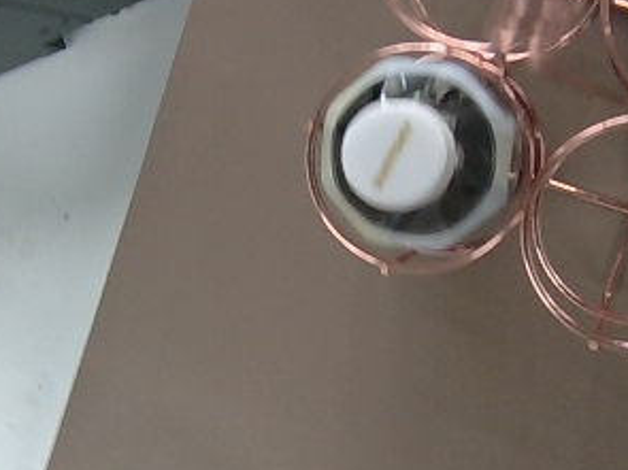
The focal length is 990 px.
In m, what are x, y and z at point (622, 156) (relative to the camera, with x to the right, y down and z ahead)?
(0.142, -0.036, 0.450)

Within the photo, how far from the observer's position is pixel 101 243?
2.130 ft

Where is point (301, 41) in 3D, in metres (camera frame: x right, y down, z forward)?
(-0.006, -0.095, 0.487)

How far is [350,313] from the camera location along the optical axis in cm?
50.0

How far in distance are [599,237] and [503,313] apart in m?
0.06

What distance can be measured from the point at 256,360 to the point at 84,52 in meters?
0.24

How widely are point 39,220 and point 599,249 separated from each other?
0.37 metres

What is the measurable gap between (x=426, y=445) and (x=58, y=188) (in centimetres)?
30.3

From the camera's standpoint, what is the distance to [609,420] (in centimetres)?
46.9

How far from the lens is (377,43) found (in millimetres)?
476

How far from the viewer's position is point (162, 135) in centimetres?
51.7

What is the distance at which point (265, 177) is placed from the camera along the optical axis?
1.650 feet

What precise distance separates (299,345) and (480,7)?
191 mm

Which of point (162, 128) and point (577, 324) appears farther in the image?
point (162, 128)

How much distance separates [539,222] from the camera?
46.6cm

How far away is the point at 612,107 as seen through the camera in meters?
0.45

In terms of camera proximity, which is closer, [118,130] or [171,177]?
[171,177]

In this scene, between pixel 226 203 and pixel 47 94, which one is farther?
pixel 47 94

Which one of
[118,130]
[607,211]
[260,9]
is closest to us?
[607,211]

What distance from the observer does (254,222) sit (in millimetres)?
508

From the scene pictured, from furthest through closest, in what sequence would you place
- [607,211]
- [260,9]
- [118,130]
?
[118,130]
[260,9]
[607,211]

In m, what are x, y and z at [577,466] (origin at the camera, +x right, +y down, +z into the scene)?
(0.128, 0.113, 0.477)

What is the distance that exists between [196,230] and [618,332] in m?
0.22
